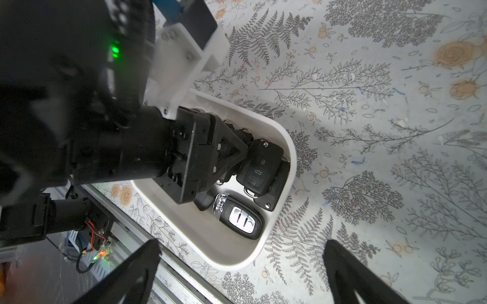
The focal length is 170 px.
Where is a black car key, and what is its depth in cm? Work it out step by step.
Position in the image: (237, 215)
Opposite edges: (230, 228), (245, 205)
Span in pixels = √((245 − 230)² + (228 − 205)²) = 27 px
Physical span ≈ 3.7 cm
Depth = focal length × physical span ÷ span in pixels = 170 × 3.7 ÷ 27 = 23.3 cm
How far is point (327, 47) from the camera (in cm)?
24.1
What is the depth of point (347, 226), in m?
0.195
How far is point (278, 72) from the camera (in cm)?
26.6
